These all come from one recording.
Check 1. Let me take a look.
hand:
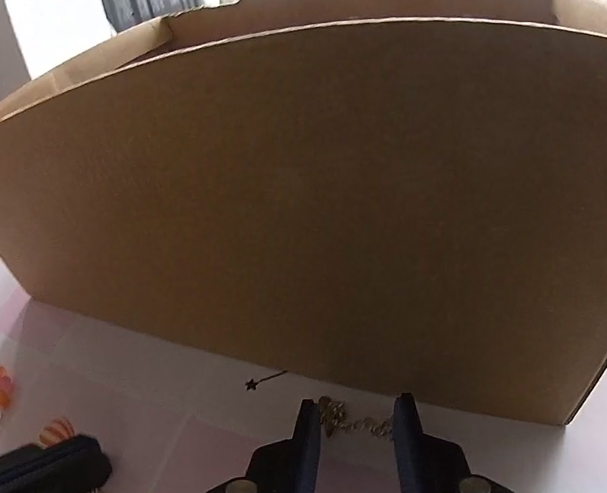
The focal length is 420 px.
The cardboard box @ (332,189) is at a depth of 3.0 in.
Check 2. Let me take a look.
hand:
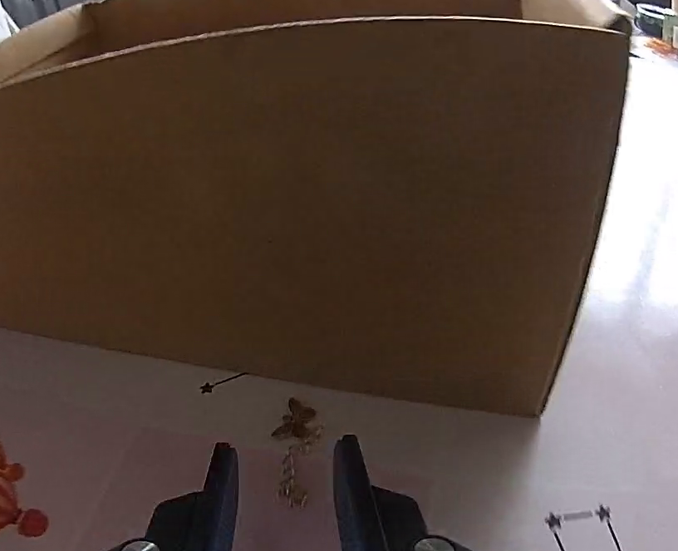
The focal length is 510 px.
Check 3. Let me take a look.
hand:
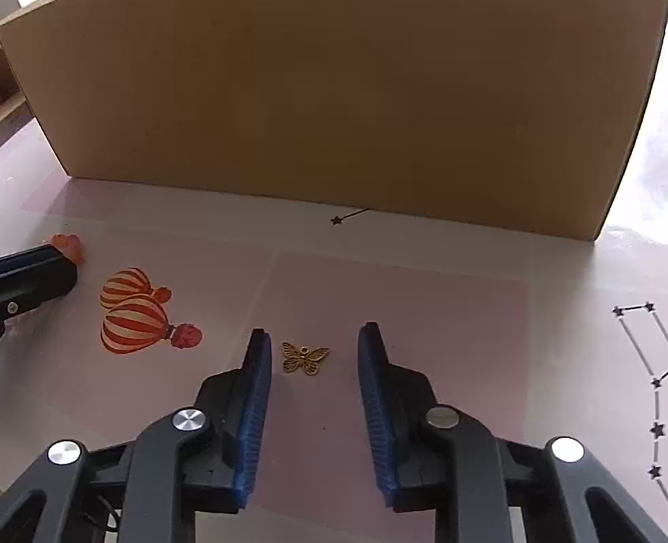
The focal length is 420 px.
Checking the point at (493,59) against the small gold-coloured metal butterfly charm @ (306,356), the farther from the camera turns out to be the small gold-coloured metal butterfly charm @ (306,356).
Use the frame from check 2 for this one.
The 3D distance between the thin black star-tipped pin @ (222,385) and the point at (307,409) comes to 1.2 in.
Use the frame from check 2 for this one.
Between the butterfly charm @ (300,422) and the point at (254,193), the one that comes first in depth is the point at (254,193).
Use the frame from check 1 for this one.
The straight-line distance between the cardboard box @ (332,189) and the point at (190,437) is 4.1 in.
